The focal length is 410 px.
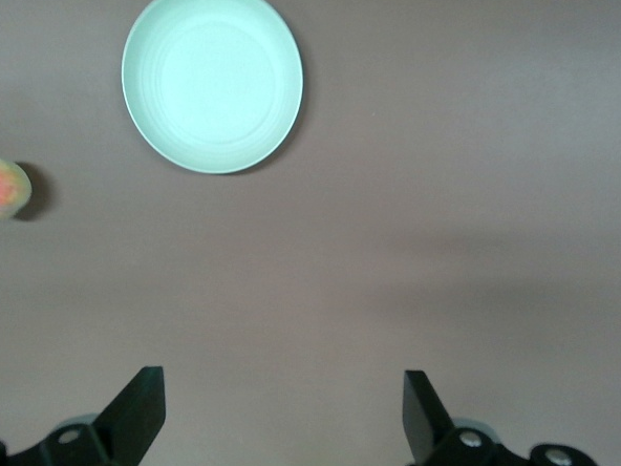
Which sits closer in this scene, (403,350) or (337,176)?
(337,176)

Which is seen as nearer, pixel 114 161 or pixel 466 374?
pixel 114 161

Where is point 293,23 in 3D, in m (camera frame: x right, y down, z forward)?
(-0.022, -0.265, 0.510)

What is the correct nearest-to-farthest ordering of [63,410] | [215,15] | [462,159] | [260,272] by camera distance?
1. [215,15]
2. [462,159]
3. [260,272]
4. [63,410]

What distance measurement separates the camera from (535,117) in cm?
52.5

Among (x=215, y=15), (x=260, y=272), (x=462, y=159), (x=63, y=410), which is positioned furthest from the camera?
(x=63, y=410)

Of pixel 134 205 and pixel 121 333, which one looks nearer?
pixel 134 205

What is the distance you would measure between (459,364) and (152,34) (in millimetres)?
618

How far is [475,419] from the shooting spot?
0.62 meters

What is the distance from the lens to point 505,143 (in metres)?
0.53

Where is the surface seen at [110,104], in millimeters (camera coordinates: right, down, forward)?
(-266, -171, 537)

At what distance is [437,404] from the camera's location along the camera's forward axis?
0.12 meters

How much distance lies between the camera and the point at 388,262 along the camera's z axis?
22.51 inches

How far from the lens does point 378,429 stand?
62.6 cm

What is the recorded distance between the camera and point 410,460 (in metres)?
0.63

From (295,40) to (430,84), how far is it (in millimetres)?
183

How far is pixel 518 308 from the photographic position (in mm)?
579

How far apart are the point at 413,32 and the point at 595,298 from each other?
450mm

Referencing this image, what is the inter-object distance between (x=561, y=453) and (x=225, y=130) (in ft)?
1.67

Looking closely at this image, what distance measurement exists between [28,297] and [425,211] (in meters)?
0.59

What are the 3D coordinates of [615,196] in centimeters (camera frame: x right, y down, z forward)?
(41.5, -4.9, 54.3)

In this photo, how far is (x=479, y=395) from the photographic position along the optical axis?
60.9 centimetres

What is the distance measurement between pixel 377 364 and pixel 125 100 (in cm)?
51.2
